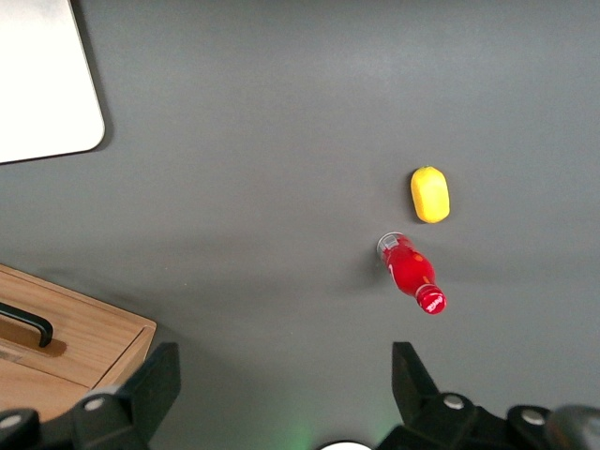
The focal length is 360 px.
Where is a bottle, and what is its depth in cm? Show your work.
Pixel: (411, 271)
Opposite edges: (397, 284), (428, 262)
Size in pixels = √((428 - 397)² + (284 - 262)²) = 38 px
Actual size ≈ 4.8 cm
Distance = focal length × actual size / size in pixels = 360 × 4.8 / 38 = 45.5 cm
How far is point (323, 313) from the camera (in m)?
0.587
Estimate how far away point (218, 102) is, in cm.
50.2
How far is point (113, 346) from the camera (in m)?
0.496
